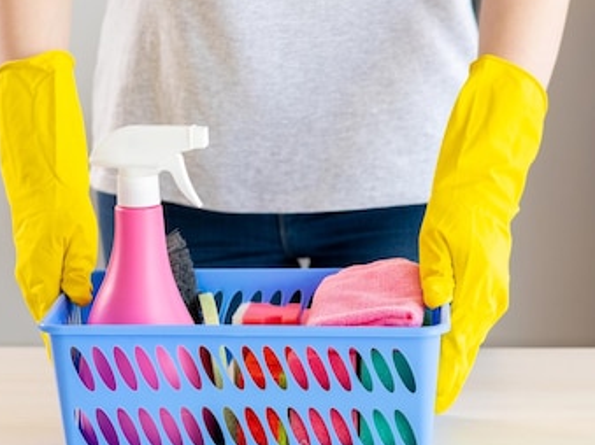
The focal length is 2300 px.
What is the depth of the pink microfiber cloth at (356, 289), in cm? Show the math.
Edge pixels: (305, 312), (424, 312)
True span ≈ 8.6 cm
Apparent span = 424 - 305 = 119 px
Depth = focal length × true span / apparent span = 2300 × 8.6 / 119 = 166.2 cm
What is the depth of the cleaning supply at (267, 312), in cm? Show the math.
Edge pixels: (234, 314), (303, 314)
True span ≈ 5.0 cm
Apparent span = 303 - 234 = 69 px
Depth = focal length × true span / apparent span = 2300 × 5.0 / 69 = 166.7 cm
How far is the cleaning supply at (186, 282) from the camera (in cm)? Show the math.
Edge pixels: (174, 229), (196, 323)
True span ≈ 7.2 cm
Apparent span = √((196 - 174)² + (323 - 229)²) = 97 px
Depth = focal length × true span / apparent span = 2300 × 7.2 / 97 = 170.7 cm
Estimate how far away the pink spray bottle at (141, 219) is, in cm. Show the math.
Edge pixels: (150, 125), (147, 325)
True span ≈ 14.0 cm
Apparent span = √((150 - 147)² + (325 - 125)²) = 200 px
Depth = focal length × true span / apparent span = 2300 × 14.0 / 200 = 161.0 cm
